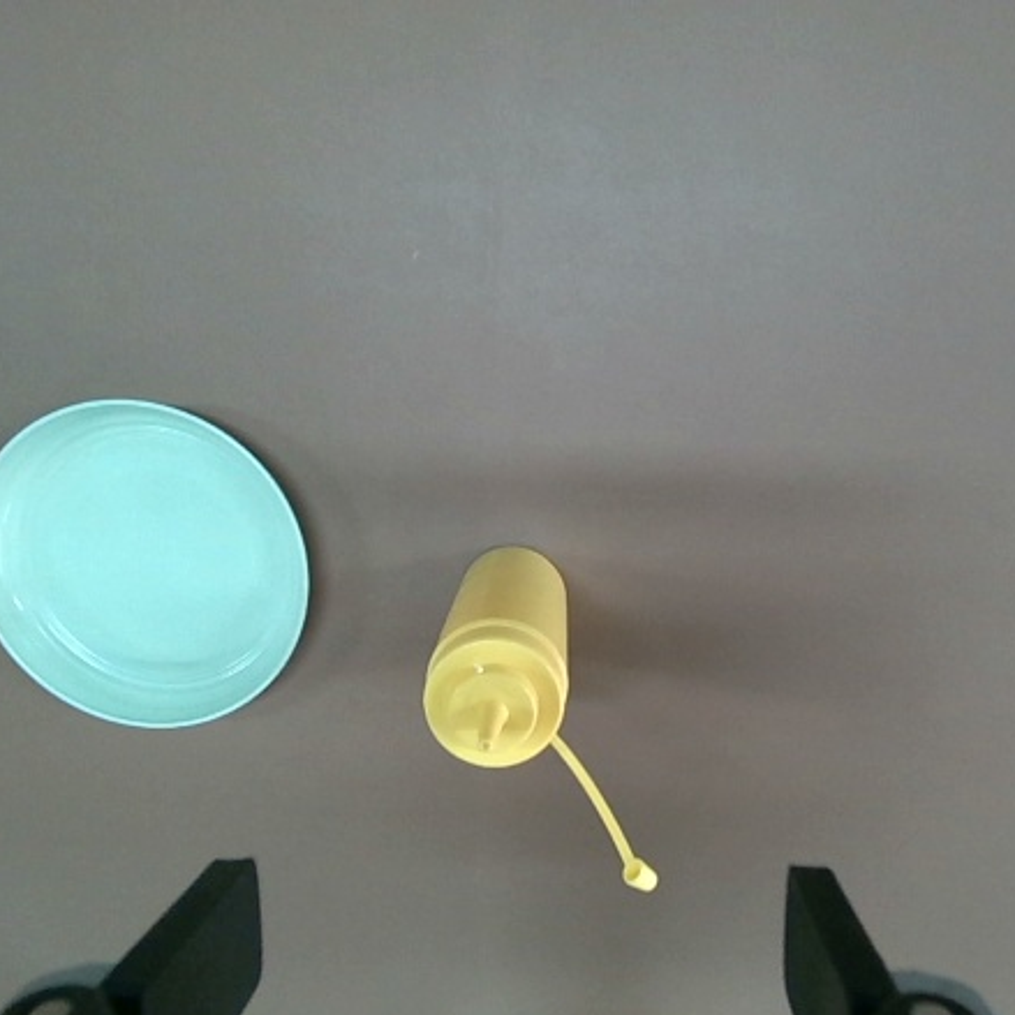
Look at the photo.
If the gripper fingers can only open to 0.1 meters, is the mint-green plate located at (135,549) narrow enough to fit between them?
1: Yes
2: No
2: No

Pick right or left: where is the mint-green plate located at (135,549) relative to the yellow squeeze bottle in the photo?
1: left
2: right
1: left

